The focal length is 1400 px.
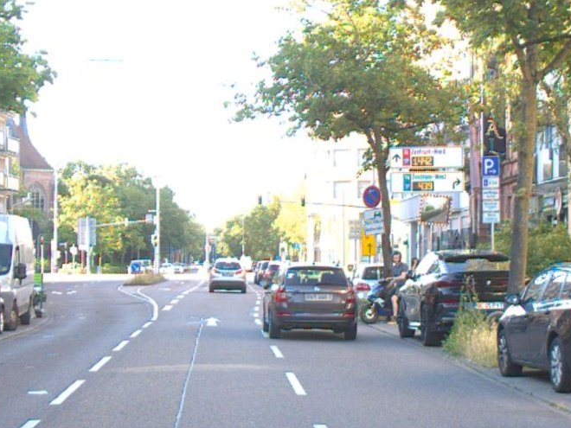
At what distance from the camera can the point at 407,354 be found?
75.5ft

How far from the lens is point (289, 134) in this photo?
4111 centimetres

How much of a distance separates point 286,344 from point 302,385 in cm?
858

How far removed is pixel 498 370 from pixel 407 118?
1657 centimetres

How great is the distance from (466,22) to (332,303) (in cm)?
554

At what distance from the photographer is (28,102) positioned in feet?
81.7

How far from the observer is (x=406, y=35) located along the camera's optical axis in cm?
3633

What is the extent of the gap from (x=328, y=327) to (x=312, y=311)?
465 mm

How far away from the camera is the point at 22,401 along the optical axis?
15.6 meters

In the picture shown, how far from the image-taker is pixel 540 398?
642 inches

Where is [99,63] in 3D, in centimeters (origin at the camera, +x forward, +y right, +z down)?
(5036, -673, -519)

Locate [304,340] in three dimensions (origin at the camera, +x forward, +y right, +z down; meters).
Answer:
(27.10, 0.37, 2.34)

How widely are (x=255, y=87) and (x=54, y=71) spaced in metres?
10.3

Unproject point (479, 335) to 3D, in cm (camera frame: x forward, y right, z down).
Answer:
(2200, 304, 183)

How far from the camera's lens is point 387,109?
115ft

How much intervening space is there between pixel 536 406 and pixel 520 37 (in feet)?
27.8

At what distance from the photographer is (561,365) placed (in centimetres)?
1684

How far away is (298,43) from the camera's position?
4074 cm
